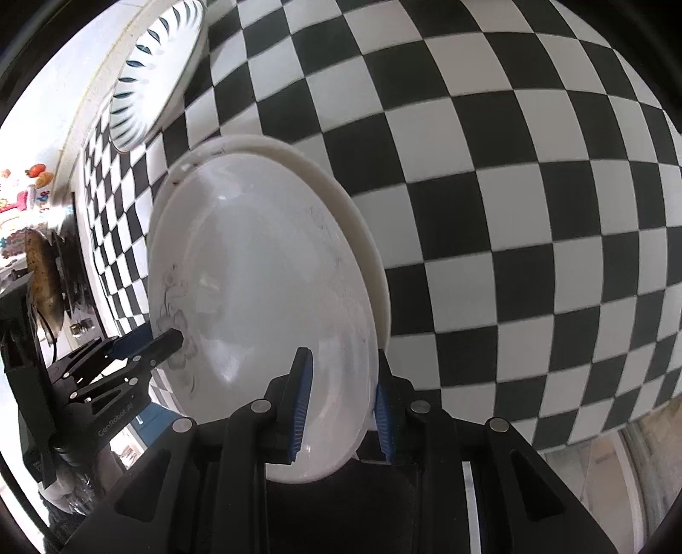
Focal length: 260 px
**Which one is closer to the lens, the surface at [528, 126] or the surface at [537, 414], in this image?**
surface at [528, 126]

**Give an estimate of the distance between the surface at [423, 150] and the surface at [537, 414]. (in millimeters) Leave out the unit.**
191

**What depth does the camera see the surface at [277, 276] at? (in millimeters) Leave out the unit.**
129

**Which of the surface at [288, 294] and the surface at [208, 132] is at the greater distance from the camera?**
surface at [208, 132]

**The surface at [416, 454] — depth? (in millimeters) Leave out the unit.**
59

**What distance separates the surface at [423, 150] from the camera? (in millimeters) Leave out the unit.**
116

**Estimate the real-world distance between the surface at [416, 454] and the surface at [528, 126]. (in millimeters) Leave out the unit.**
153

